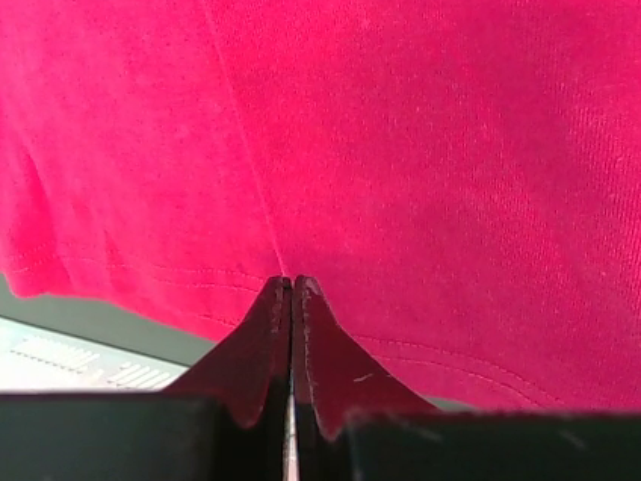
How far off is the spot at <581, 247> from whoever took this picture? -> Looks like 128 millimetres.
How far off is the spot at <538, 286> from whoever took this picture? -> Looks like 140 millimetres.
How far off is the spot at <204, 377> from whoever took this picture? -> Looks like 85 millimetres.
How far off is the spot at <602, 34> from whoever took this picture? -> Looks like 105 millimetres.
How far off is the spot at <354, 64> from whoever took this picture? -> Looks like 135 millimetres.
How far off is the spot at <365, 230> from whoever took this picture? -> Looks like 163 millimetres.
